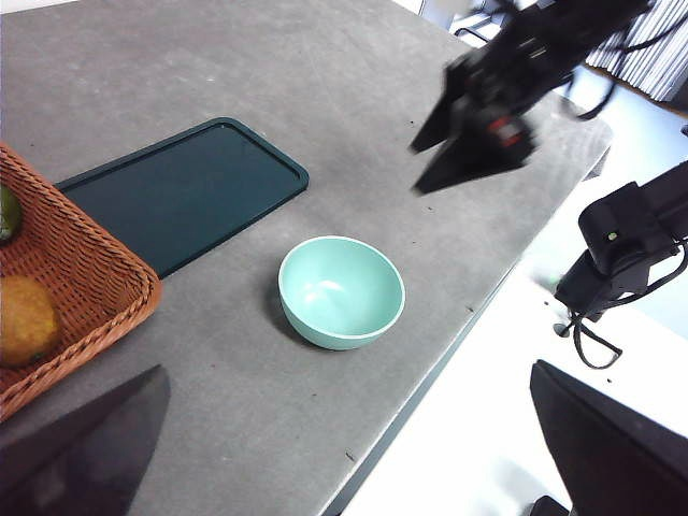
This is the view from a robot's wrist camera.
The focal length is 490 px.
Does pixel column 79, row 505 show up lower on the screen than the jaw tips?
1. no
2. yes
2. yes
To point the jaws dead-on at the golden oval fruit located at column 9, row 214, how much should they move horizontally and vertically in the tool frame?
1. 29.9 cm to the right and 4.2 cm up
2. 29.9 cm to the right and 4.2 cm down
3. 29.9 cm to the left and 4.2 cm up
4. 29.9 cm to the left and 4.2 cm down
4. 29.9 cm to the left and 4.2 cm down
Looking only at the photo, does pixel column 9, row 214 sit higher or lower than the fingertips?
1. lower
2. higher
2. higher
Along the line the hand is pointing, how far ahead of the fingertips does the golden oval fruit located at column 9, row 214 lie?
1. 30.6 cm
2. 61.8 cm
1. 30.6 cm
